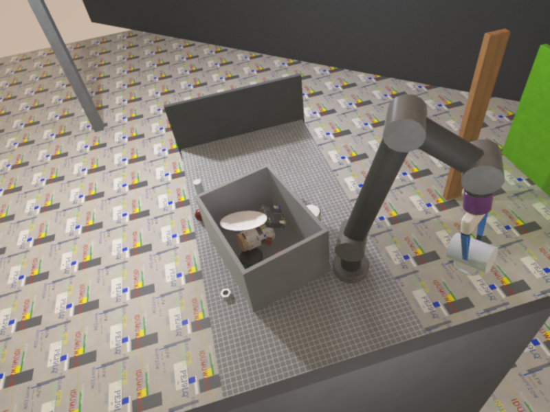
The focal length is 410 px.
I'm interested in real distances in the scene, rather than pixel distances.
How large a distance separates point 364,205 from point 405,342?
0.527m

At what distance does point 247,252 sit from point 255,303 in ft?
0.727

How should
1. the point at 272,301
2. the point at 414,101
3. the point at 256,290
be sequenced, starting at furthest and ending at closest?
the point at 272,301, the point at 256,290, the point at 414,101

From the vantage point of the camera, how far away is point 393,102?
965 millimetres

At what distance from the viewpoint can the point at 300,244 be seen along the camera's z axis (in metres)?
1.250

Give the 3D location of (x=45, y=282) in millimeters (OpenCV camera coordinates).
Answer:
(-1390, 465, 2480)

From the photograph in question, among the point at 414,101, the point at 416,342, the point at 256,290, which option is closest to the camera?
the point at 416,342

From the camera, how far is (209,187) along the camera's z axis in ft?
5.941

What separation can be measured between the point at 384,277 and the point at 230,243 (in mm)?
579

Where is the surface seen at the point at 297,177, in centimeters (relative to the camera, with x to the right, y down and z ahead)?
(9.8, -12.5, 179.2)

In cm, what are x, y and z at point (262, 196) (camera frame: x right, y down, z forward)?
(-4.7, -3.9, 160.7)

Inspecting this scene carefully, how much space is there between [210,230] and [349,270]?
19.78 inches

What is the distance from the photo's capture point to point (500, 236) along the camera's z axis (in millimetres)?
2353

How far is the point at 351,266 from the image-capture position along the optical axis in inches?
53.47

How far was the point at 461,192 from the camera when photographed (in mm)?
2574

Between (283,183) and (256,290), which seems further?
(283,183)

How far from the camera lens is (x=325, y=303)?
1.348m

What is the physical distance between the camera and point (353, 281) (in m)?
1.377

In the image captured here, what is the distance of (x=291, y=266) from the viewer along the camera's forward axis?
129.2 cm

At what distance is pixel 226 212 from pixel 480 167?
90.9cm

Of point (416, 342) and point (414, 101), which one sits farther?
point (414, 101)

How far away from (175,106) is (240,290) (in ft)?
3.075

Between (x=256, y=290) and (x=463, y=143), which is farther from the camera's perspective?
(x=256, y=290)
